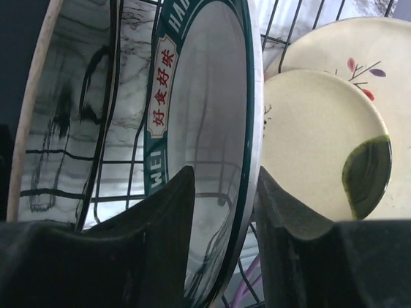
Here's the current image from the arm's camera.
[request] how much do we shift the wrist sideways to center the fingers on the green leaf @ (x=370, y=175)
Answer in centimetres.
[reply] right by 11.6 centimetres
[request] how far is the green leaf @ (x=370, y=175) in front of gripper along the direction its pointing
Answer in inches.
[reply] 1.7 inches
